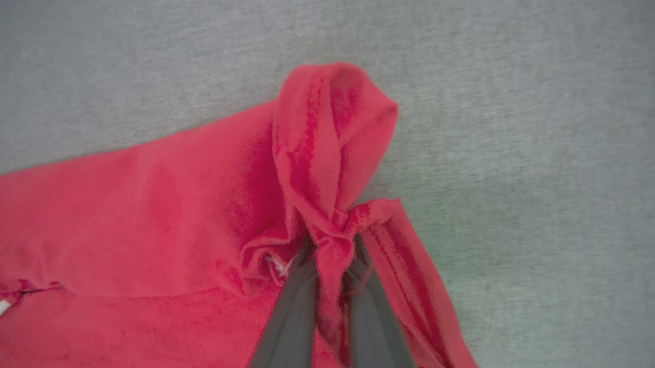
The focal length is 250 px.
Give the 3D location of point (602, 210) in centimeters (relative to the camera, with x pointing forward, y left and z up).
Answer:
(13.1, -14.9, -1.5)

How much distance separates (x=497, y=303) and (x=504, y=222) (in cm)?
4.5

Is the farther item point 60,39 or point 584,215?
point 60,39

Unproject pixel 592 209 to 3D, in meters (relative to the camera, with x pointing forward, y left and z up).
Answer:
(0.131, -0.144, -0.015)

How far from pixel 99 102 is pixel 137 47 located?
4.5 cm

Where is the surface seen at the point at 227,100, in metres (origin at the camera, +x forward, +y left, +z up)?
(0.152, 0.059, 0.050)

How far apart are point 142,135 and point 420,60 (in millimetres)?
175

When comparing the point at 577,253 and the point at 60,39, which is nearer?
the point at 577,253

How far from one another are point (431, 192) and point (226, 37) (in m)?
0.154

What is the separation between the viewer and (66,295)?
162 millimetres

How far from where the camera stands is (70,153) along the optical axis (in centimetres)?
16.6

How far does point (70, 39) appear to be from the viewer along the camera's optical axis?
0.171m

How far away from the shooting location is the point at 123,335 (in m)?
0.155

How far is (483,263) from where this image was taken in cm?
13.7

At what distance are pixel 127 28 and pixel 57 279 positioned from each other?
17.3 centimetres

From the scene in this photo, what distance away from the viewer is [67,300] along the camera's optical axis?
16.1 centimetres

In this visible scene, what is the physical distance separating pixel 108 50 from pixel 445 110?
0.221 m

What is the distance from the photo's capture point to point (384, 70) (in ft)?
0.471

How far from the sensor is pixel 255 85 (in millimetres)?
151

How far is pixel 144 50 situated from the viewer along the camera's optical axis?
0.161 m
